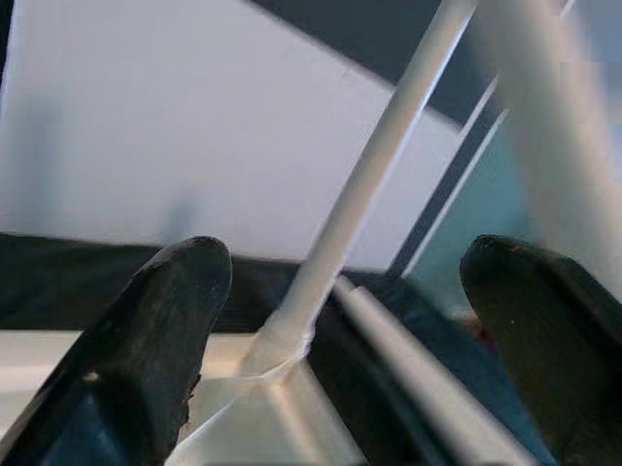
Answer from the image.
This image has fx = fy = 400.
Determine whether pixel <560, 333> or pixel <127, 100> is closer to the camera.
pixel <560, 333>
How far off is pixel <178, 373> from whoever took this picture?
71 millimeters
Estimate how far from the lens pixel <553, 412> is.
71 millimeters
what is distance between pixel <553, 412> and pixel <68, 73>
477 millimeters
